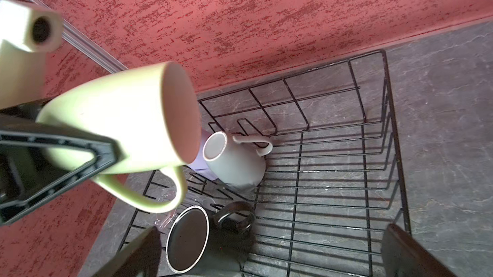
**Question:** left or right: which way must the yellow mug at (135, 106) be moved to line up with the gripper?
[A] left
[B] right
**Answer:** [B]

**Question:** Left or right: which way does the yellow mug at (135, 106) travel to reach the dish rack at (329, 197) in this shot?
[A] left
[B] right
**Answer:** [B]

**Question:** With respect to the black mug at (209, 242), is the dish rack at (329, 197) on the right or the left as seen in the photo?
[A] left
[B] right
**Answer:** [B]

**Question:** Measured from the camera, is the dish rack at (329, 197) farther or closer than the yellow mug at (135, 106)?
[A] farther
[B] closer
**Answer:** [A]

